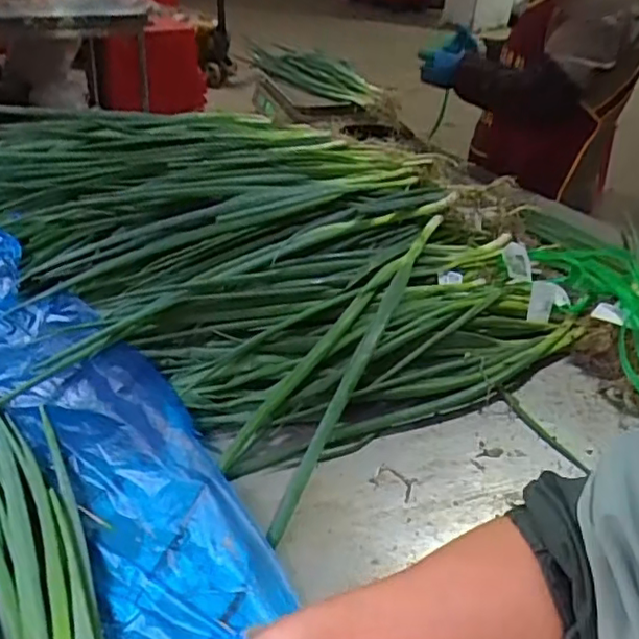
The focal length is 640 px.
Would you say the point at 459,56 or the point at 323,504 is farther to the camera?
the point at 459,56

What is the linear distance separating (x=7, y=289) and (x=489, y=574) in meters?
0.75

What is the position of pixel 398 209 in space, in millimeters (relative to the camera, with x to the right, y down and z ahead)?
(122, -170, 987)

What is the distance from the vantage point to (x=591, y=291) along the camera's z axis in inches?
37.64

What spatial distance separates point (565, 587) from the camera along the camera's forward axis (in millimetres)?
340

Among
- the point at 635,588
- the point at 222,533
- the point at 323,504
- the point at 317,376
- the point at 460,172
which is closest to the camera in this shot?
the point at 635,588

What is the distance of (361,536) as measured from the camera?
24.51 inches

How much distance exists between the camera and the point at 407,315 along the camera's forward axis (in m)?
0.81

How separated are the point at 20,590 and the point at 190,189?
546 millimetres

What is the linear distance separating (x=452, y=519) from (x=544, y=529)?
12.06 inches

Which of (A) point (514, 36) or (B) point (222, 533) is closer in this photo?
(B) point (222, 533)

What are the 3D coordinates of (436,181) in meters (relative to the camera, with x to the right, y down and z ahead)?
(0.206, -0.243, 1.119)

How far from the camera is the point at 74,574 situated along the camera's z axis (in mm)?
548

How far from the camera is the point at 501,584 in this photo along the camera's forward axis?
345mm

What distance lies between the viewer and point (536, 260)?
1.01 meters

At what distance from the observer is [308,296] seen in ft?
2.65

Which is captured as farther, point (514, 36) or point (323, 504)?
point (514, 36)

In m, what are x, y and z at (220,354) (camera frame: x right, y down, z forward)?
(-0.116, 0.041, 0.749)

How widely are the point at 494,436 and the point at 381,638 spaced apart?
0.46 meters

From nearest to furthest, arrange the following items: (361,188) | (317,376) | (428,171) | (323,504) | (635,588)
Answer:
(635,588) < (323,504) < (317,376) < (361,188) < (428,171)

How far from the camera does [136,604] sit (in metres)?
0.55

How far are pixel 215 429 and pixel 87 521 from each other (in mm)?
165

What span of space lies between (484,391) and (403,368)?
10.8cm
